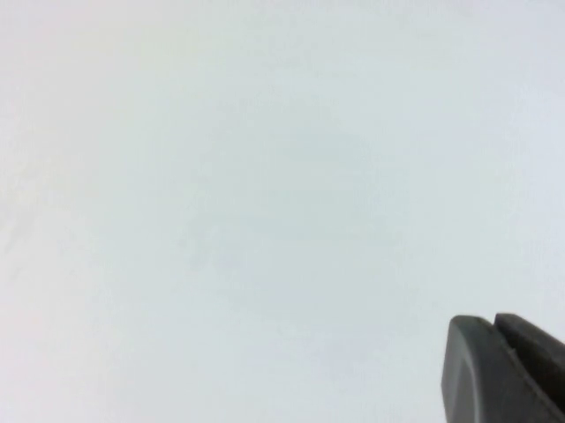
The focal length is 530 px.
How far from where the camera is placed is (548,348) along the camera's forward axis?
0.310ft

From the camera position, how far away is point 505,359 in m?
0.09

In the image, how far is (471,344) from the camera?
3.81 inches

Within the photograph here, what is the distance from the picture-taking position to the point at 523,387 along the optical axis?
0.266 ft
